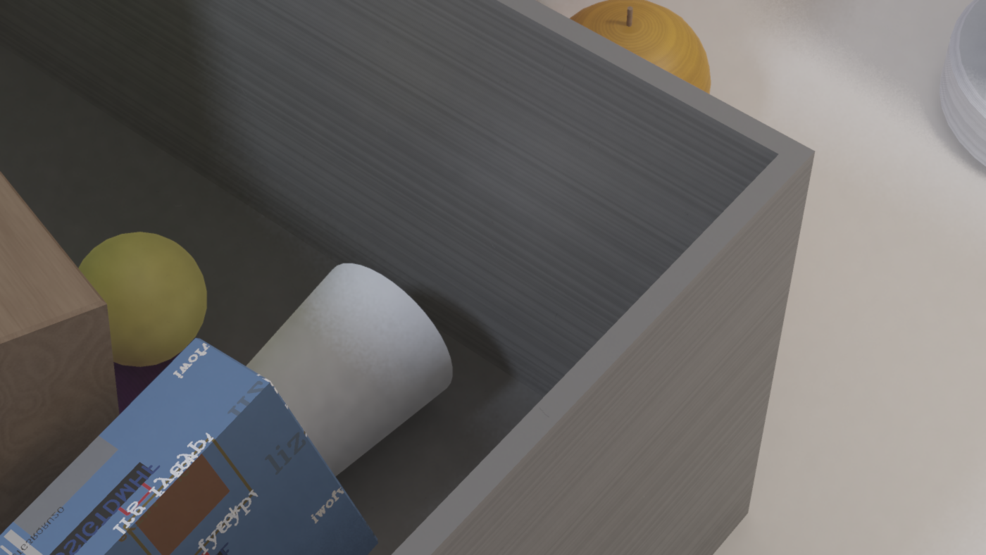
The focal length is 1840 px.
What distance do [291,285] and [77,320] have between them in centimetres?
28.7

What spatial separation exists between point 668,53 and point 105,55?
10.43 inches

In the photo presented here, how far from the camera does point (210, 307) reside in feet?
2.74

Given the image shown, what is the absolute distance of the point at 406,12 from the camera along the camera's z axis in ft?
2.25

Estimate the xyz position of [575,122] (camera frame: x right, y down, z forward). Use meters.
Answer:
(0.029, -0.055, 0.659)

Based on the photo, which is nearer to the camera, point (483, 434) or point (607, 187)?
point (607, 187)

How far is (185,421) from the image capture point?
551 mm

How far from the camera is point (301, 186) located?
2.710 feet

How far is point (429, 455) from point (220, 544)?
0.758 ft

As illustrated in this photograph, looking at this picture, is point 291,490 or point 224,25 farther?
point 224,25

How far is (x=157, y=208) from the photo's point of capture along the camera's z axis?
87.3cm

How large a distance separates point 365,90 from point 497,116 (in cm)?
7.4

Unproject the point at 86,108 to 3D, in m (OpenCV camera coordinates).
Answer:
(-0.202, -0.084, 0.915)

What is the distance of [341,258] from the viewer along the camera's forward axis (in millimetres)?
844

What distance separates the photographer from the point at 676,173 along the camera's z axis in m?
0.64

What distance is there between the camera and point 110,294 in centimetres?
75.1

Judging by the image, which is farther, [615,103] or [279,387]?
[279,387]
